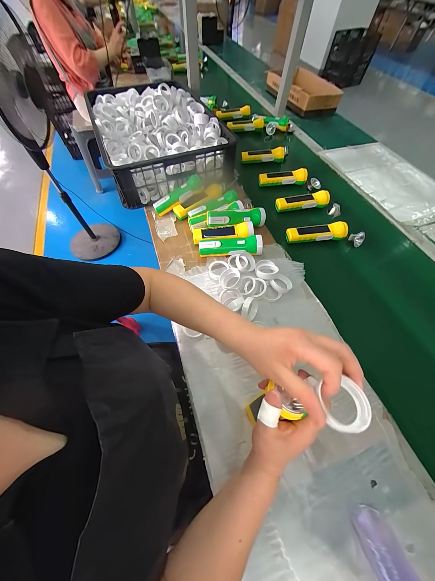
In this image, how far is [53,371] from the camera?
0.603ft

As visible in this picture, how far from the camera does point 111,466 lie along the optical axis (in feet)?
0.567

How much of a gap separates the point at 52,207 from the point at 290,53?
2459 millimetres

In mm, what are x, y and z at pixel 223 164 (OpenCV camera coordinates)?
(20, -423, 678)

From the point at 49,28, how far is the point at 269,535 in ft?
6.824

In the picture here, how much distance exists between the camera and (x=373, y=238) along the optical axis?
608 millimetres

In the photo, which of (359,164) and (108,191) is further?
(108,191)

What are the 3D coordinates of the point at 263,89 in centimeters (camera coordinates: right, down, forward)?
(28.4, -123.5, 123.8)

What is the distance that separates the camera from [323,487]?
1.069 feet

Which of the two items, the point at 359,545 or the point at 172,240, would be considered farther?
the point at 172,240

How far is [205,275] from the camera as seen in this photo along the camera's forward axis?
523 mm

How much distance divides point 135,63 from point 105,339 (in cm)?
187.9

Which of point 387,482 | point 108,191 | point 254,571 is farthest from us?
point 108,191

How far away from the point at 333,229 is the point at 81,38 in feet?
5.675

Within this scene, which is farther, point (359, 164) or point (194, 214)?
point (359, 164)

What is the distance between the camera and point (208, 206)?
0.610 meters

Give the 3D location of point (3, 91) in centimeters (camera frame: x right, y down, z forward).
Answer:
(-76.2, -70.8, 71.7)

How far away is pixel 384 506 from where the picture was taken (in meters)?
0.315

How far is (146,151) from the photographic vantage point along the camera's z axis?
2.224ft

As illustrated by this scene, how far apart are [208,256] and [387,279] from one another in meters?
0.520

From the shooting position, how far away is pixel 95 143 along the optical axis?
1.585 meters

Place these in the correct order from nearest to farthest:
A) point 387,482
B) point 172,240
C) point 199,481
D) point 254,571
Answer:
point 254,571 → point 387,482 → point 199,481 → point 172,240

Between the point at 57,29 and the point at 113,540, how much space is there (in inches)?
75.45
